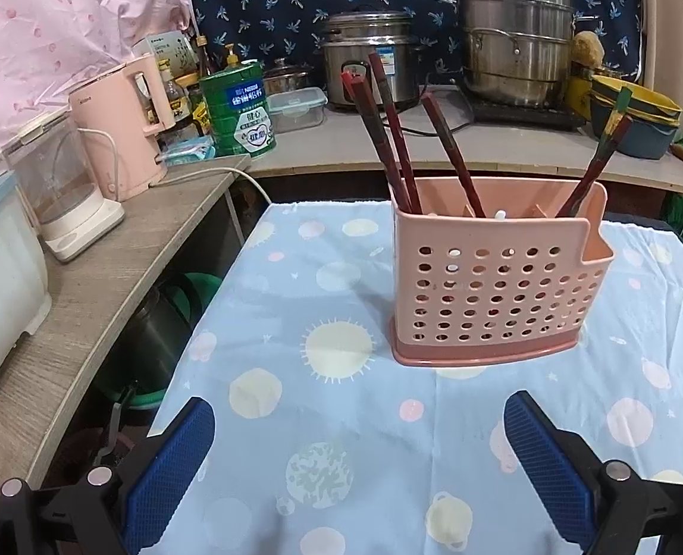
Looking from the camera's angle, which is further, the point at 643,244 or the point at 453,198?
the point at 643,244

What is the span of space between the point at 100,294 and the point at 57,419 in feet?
0.572

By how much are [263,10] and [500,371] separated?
1197 mm

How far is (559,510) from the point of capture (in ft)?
0.205

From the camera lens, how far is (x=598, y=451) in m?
0.212

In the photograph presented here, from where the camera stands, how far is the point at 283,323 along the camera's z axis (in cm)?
35.8

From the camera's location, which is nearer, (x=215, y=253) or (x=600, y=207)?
(x=600, y=207)

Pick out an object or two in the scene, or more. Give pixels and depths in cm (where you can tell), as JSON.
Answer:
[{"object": "green tin", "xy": [240, 110], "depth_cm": 62.7}, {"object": "steel rice cooker", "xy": [361, 55]}, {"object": "pink electric kettle", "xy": [118, 125], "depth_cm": 51.3}, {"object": "stacked stainless steamer pot", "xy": [516, 35], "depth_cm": 57.0}, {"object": "clear-jug appliance", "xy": [58, 184]}]

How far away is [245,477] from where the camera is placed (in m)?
0.243

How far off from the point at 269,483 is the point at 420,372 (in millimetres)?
154

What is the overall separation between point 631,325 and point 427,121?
2.032 feet

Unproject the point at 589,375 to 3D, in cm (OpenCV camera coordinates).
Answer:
(22.4, 8.7, 26.6)

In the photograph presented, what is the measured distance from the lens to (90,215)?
494mm

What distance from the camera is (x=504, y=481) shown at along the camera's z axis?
216mm

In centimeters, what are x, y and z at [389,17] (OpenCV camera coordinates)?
(10.7, -61.4, 69.9)

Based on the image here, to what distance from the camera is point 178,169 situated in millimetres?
651

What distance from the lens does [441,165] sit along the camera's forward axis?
1.920 feet

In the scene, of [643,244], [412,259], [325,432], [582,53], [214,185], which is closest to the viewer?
[412,259]
